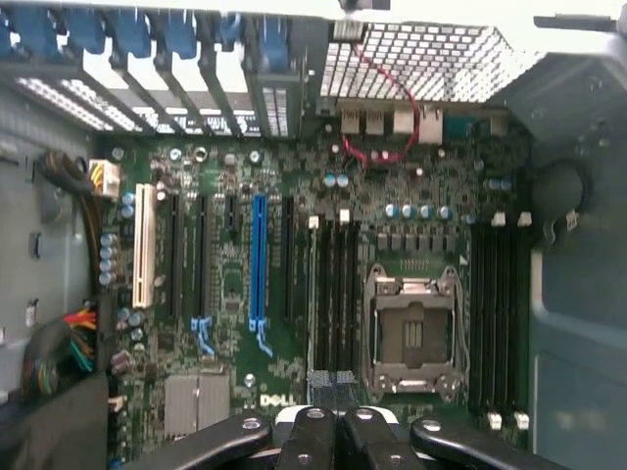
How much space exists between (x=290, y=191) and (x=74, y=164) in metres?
0.144

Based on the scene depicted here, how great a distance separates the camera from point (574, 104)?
0.676 ft

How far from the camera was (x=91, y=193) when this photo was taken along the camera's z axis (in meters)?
0.259

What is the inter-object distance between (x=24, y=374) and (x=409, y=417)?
0.253m

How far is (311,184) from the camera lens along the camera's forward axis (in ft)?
0.954

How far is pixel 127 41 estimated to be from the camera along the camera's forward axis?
0.548 feet

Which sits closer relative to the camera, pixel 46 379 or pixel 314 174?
pixel 46 379

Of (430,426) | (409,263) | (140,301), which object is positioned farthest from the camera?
(409,263)

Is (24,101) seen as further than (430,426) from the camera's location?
Yes

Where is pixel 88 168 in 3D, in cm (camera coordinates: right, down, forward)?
(-16.0, -5.0, 27.3)

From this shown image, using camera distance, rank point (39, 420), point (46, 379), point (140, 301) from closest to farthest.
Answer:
point (39, 420), point (46, 379), point (140, 301)

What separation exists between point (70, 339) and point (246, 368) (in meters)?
0.117

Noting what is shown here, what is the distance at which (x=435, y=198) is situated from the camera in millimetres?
295

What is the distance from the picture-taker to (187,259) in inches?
11.22

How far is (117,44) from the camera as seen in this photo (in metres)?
0.173

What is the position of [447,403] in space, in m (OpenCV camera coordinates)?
(0.102, 0.125, 0.292)

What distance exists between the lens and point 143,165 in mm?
285

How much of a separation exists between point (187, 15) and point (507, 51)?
0.154 m

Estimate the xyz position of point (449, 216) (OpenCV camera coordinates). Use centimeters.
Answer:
(10.4, -1.7, 29.4)

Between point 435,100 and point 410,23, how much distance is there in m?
0.123

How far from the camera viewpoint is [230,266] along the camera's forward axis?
0.286 metres

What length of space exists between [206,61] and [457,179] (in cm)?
20.3

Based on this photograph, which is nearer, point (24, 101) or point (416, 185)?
point (24, 101)
